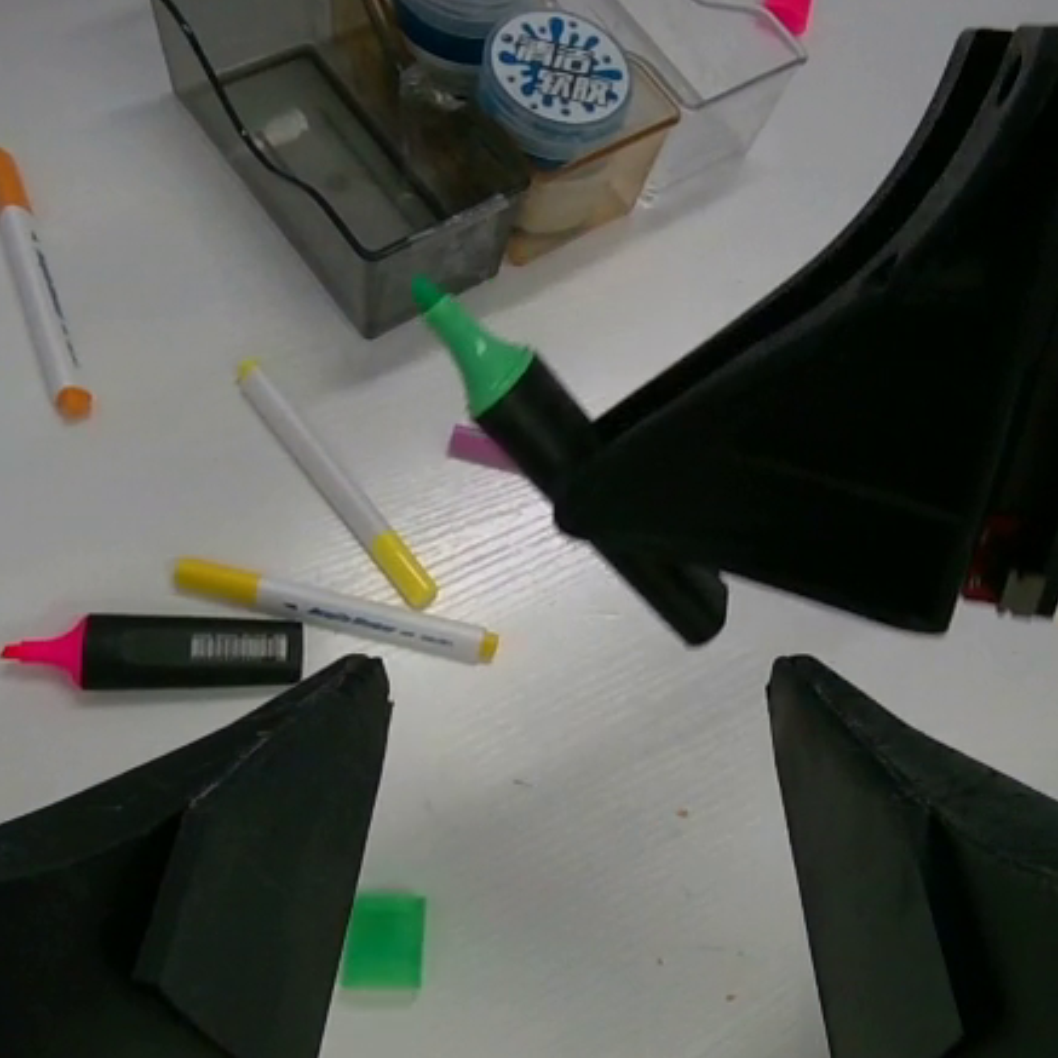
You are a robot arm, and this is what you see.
The pink-tipped black marker at (112, 652): how wide? Answer: 0.025 m.
What's the straight distance from the pink-tipped black marker at (112, 652) over to the green eraser at (381, 959)? Answer: 0.140 m.
